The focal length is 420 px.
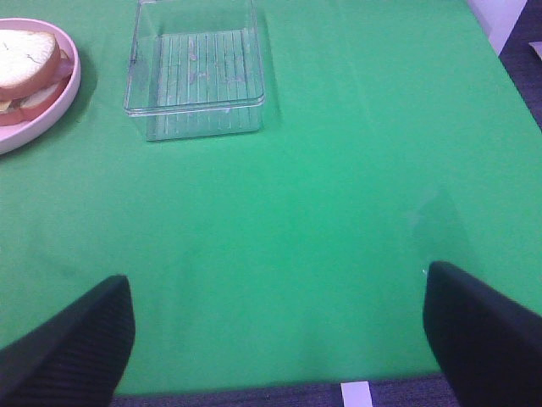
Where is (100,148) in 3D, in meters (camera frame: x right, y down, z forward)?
(-0.168, -0.039, 0.419)

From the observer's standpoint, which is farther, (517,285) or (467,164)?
(467,164)

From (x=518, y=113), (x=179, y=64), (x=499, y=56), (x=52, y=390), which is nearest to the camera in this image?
(x=52, y=390)

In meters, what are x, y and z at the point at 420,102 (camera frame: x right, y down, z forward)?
(0.155, -0.090, 0.443)

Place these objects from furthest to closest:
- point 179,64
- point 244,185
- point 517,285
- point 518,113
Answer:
point 179,64, point 518,113, point 244,185, point 517,285

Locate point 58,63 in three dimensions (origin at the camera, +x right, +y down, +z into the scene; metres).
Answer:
(-0.223, -0.132, 0.449)

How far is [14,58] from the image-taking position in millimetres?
437

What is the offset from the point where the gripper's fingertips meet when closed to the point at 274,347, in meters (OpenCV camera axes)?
(0.002, 0.084, 0.189)

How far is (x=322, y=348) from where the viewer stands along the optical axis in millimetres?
308

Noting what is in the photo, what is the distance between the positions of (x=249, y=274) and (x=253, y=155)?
122 mm

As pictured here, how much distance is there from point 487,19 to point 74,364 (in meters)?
0.59

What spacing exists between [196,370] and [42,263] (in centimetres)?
15.9

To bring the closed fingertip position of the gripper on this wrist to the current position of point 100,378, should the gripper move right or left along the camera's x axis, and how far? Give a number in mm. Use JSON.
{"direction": "left", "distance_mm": 40}

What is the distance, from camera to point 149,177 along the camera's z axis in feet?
1.30

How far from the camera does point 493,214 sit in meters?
0.37

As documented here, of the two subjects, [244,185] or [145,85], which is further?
[145,85]

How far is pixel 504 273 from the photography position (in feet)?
1.10

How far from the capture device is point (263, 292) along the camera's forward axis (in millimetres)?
332

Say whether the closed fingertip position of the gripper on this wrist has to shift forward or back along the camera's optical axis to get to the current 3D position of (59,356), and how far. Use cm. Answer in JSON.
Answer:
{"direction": "back", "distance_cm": 3.8}

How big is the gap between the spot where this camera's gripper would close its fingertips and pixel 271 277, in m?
0.22

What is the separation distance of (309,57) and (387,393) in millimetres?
352

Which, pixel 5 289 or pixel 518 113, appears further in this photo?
pixel 518 113

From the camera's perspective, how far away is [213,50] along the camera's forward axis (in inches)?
19.61

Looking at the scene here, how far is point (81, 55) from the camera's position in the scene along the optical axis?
19.59 inches

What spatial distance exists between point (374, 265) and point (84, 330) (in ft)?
0.92

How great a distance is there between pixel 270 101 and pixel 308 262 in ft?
0.62

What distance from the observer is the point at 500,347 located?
0.09 m
